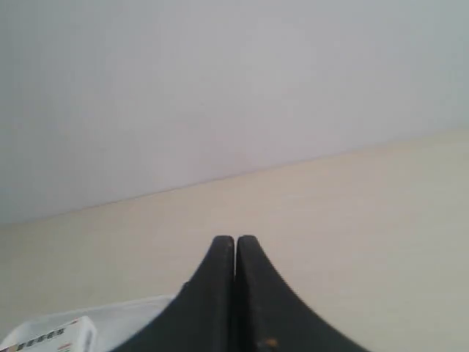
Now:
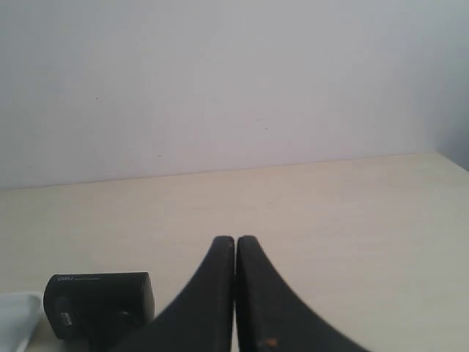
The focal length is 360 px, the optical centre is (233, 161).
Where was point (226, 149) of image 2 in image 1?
[348, 141]
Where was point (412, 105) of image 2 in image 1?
out of view
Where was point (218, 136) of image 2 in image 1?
[338, 129]
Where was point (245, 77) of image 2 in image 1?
[363, 61]
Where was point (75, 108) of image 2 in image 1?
[197, 122]
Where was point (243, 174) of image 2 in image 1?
[372, 166]
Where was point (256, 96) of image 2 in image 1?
[378, 79]
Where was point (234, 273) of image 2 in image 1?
on the gripper
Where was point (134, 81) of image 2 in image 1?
[247, 87]
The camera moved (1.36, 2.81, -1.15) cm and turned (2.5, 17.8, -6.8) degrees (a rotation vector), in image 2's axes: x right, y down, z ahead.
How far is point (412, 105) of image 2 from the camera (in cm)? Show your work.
In image 1: out of view, so can't triangulate
Depth ~ 66.8 cm
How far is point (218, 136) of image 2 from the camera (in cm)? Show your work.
In image 1: (338, 129)
Lens distortion: small
Without the rotation = (338, 129) rotated by (-2.5, -17.8, 6.8) degrees = (225, 151)
Parallax in y = 151 - 136 = 15 px
Pixels from centre = 151 - 161 = -10 px
Depth = (focal length * move down - pixels from centre * move ahead) / parallax = (360 * 2.81 - (-10) * (-1.15)) / 15 = (1011.6 - 11.5) / 15 = 1000.1 / 15 = 66.7 cm
